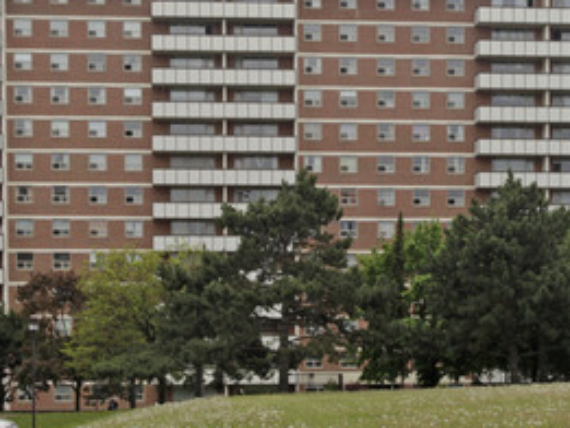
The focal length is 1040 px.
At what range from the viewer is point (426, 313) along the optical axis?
200 feet

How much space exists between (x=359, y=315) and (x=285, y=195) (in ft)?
24.2

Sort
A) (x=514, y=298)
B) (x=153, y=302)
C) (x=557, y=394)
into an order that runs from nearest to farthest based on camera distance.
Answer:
(x=557, y=394)
(x=514, y=298)
(x=153, y=302)

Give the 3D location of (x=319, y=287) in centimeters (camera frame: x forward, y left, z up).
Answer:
(5169, -171, -357)

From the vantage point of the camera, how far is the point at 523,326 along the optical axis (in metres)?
52.0

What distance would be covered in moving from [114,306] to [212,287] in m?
17.2

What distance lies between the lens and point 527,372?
58.2 metres

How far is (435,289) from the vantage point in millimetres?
54880

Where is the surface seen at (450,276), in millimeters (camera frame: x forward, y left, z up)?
(54209, -8535, -3177)

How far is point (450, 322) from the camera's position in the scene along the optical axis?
54273 millimetres

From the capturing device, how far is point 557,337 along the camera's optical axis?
52.3 meters

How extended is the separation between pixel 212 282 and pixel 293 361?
601 cm

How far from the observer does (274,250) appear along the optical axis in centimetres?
5351

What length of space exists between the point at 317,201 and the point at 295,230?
1959 mm

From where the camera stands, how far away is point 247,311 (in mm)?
52282

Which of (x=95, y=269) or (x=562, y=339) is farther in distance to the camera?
(x=95, y=269)

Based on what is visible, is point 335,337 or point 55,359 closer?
point 335,337

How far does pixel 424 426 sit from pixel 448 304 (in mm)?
35104

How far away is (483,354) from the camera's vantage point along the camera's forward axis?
5412 cm

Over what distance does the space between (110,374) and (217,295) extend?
1315 cm

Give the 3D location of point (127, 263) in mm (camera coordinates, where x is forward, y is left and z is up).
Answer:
(68979, 10390, -3227)

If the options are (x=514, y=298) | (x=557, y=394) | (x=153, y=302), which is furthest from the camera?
(x=153, y=302)

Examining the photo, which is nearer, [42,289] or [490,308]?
[490,308]
